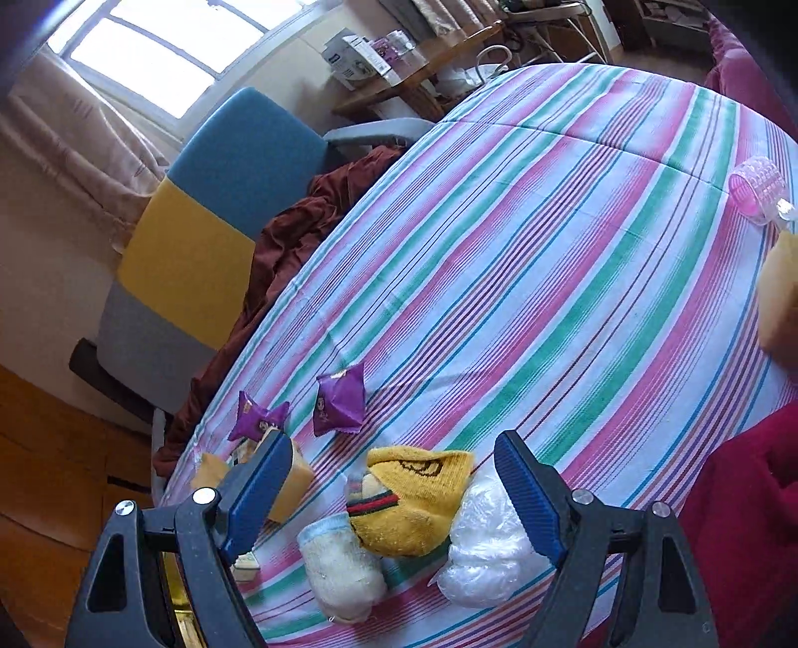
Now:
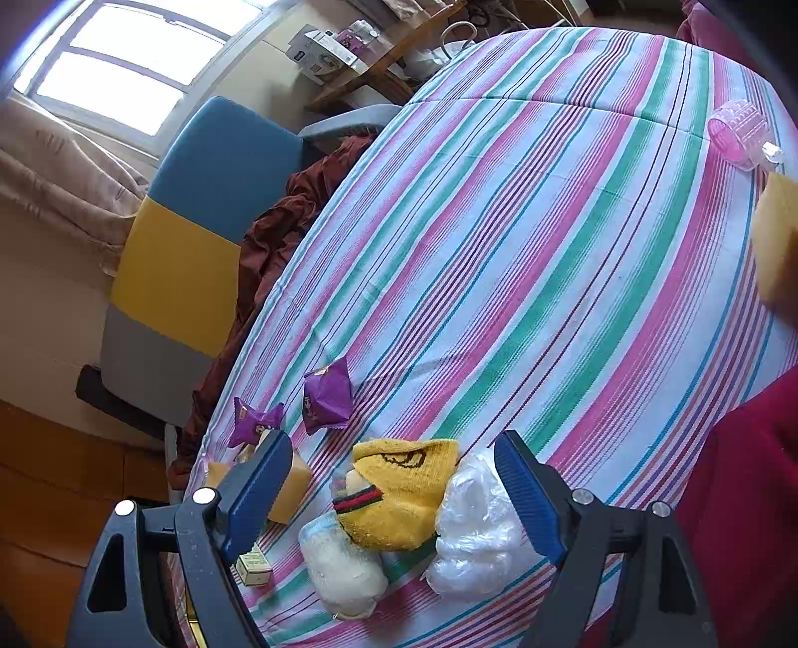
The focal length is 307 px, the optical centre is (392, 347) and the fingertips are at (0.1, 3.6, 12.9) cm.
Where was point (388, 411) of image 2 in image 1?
[401, 420]
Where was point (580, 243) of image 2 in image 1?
[602, 279]
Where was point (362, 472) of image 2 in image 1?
[379, 477]
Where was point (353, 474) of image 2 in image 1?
[369, 478]
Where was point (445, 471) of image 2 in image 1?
[460, 481]
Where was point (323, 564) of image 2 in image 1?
[325, 565]
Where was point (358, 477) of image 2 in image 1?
[374, 482]
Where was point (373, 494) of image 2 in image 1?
[389, 499]
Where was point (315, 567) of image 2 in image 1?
[316, 569]
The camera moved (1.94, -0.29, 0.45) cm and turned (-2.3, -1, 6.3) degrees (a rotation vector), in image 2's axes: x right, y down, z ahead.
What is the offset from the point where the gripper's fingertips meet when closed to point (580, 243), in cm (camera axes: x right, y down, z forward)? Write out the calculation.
Same point in image 1: (602, 279)
Lens distortion: too large to triangulate
Depth ≈ 15.2 cm
Right of the camera ≈ 11.3 cm
Down from the camera ≈ -6.2 cm
From the fingertips = (right, down, depth) − fingertips = (11.3, -6.2, 15.2) − (0.1, 3.6, 12.9) = (11.2, -9.8, 2.3) cm
Would closing now pinch that exact spot? no
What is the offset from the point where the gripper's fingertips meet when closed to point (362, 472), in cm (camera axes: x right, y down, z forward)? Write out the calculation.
Same point in image 1: (379, 477)
Lens distortion: small
Corrected for the turn = (379, 477) rotated by (2.3, 1, -6.3) degrees = (398, 463)
Disparity in x = 398 − 362 = 36 px
Pixels from centre = 398 − 392 = 6 px
Depth = (focal length × move right − pixels from centre × move ahead) / disparity = (307 × 1.94 − 6 × 0.45) / 36 = (595.58 − 2.7) / 36 = 592.88 / 36 = 16.5 cm
Right of the camera ≈ -1.7 cm
Down from the camera ≈ 7.2 cm
From the fingertips = (right, down, depth) − fingertips = (-1.7, 7.2, 16.5) − (0.1, 3.6, 12.9) = (-1.8, 3.6, 3.6) cm
Would closing now pinch that exact spot? no
